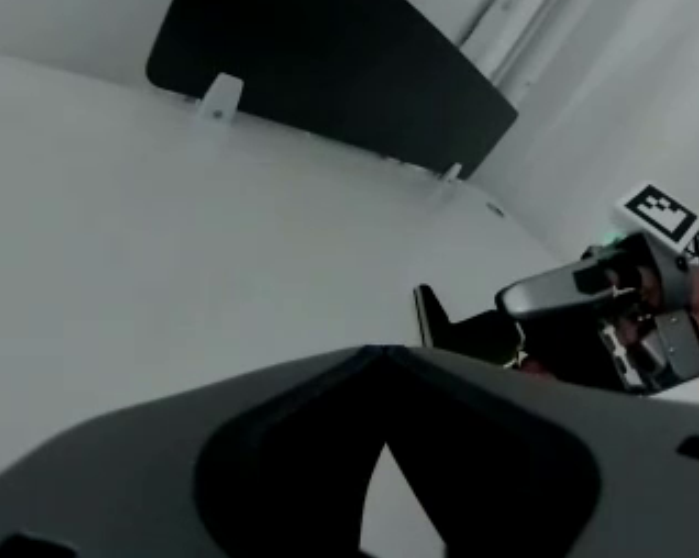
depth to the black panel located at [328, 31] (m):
0.333
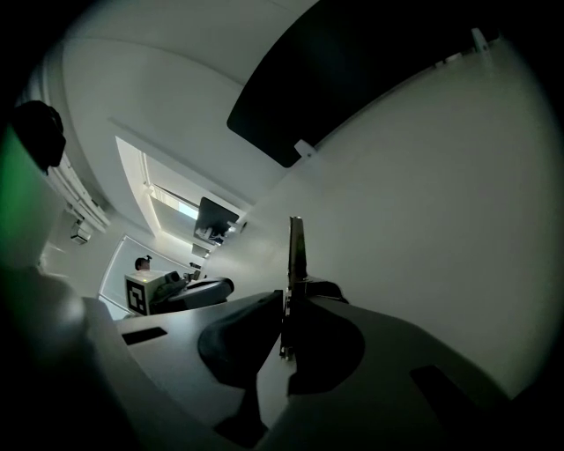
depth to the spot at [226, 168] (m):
0.558
